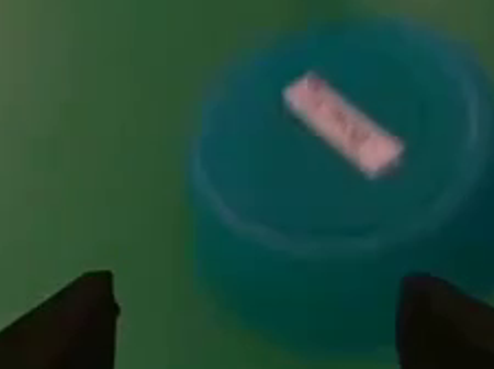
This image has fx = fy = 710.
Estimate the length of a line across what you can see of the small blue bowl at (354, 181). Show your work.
Physical size ≈ 10.6 cm
Edge pixels: (340, 23), (369, 349)
Apparent size = √((369 − 340)² + (349 − 23)²) = 327 px
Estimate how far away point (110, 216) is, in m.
0.284
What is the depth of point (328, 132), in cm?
21.6
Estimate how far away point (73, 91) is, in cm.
33.2
